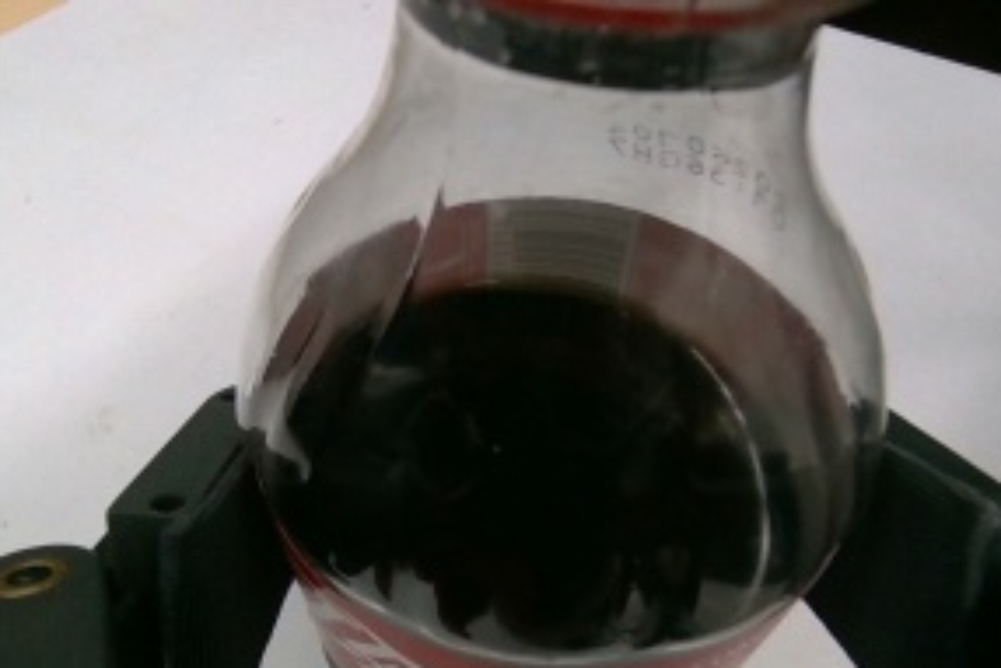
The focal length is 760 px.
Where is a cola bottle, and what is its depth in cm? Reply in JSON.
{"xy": [565, 410], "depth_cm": 6.5}
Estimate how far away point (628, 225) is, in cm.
6.1
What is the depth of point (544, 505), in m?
0.068
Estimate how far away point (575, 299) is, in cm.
6.3
